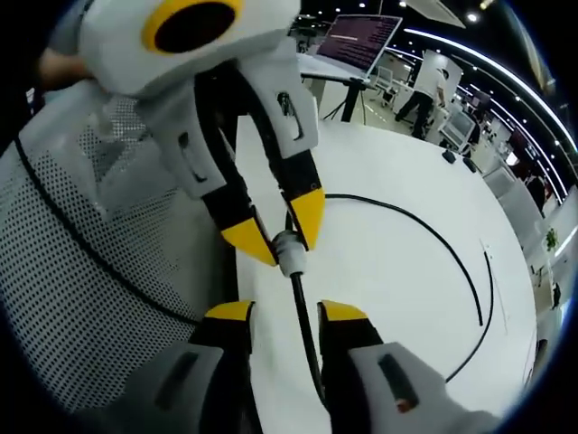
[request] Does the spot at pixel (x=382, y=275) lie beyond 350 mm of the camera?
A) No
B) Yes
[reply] A
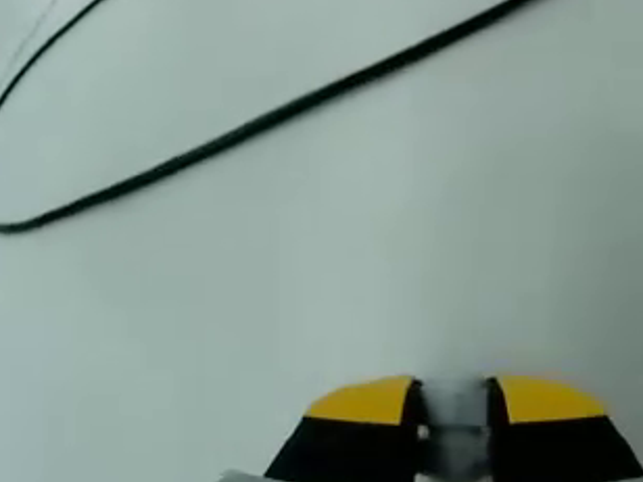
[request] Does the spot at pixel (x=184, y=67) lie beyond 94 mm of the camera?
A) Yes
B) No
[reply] A
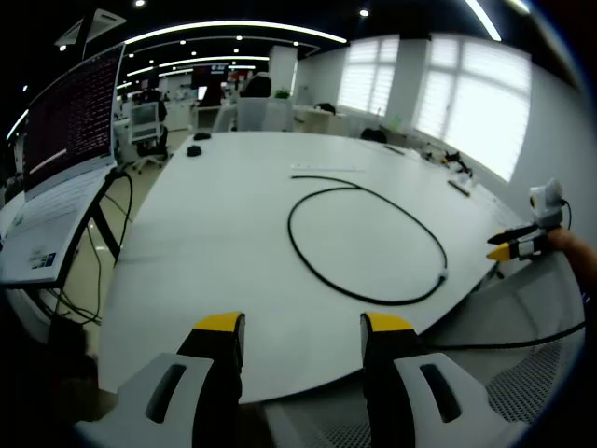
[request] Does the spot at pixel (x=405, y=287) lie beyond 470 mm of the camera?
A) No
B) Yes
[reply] A
